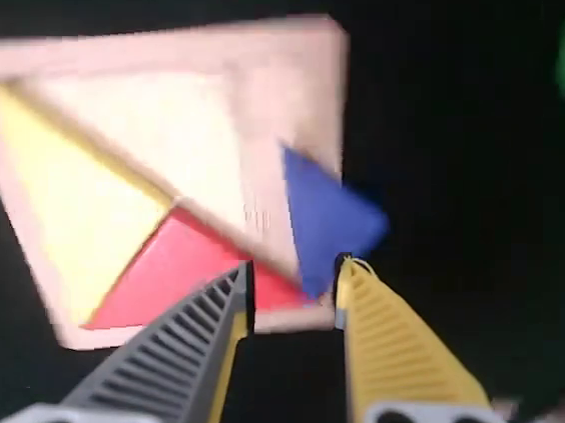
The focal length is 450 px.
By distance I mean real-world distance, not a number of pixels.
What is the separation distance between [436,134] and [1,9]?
144 millimetres

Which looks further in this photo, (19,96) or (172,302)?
(172,302)

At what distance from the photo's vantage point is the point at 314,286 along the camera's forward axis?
174mm

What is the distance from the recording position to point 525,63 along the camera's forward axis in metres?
0.144

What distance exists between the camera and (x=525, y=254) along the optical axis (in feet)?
0.575

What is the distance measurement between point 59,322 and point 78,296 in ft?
0.068

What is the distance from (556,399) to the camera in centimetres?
21.0

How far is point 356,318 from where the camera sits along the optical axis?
0.106m

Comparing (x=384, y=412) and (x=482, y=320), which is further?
(x=482, y=320)

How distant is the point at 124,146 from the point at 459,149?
11.4cm

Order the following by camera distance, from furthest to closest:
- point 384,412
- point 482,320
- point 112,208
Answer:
point 482,320
point 112,208
point 384,412

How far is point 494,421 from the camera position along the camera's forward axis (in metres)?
0.073

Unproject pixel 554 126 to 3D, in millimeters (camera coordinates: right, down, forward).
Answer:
(90, -28, 153)

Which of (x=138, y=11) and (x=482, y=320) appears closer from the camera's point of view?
(x=138, y=11)

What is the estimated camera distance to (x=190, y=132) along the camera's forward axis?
0.501ft

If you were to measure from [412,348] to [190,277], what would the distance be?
0.327 feet

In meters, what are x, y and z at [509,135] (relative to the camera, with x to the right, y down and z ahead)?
(0.076, -0.026, 0.154)

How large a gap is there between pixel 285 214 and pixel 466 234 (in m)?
0.068

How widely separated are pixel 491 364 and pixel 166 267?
144 mm

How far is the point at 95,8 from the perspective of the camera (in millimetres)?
138

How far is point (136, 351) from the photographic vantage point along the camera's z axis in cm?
9.2

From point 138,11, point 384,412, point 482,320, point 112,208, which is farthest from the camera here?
point 482,320

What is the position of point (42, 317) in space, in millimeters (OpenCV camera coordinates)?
(-101, 45, 192)
